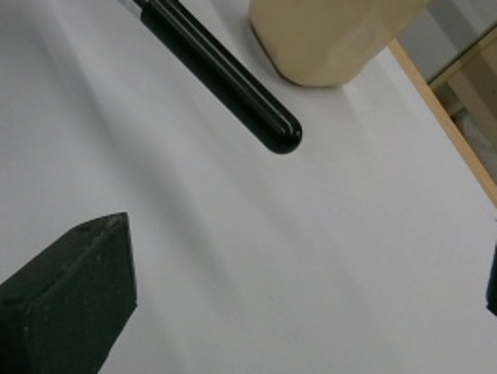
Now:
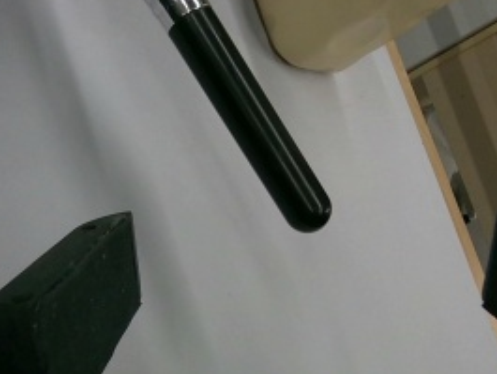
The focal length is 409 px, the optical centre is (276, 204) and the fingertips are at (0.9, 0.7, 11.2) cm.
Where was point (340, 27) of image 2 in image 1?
[336, 39]
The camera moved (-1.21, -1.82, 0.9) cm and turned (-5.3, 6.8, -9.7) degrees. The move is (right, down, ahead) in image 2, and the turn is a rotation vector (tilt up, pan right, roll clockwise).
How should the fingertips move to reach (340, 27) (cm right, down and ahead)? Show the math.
Match in image 1: (336, 39)
Lens distortion: small
Without the rotation = (336, 39) rotated by (5.3, -6.8, 9.7) degrees = (320, 5)
Shift in y = 5 - 27 = -22 px
Pixels from centre = 5 - 204 = -199 px
Depth = (focal length · move down - pixels from centre · move ahead) / shift = (409 · (-1.82) - (-199) · 0.9) / (-22) = (-744.38 - (-179.1)) / (-22) = -565.28 / (-22) = 25.7 cm
Right of the camera = (x - centre x) · depth / focal length = (340 - 276) · 25.7 / 409 = 4.0 cm
Down from the camera = (y - centre y) · depth / focal length = (27 - 204) · 25.7 / 409 = -11.1 cm
From the fingertips = (right, down, depth) - fingertips = (4.0, -11.1, 25.7) - (0.9, 0.7, 11.2) = (3.1, -11.8, 14.5) cm
If I closed now, would that point be between the fingertips? no
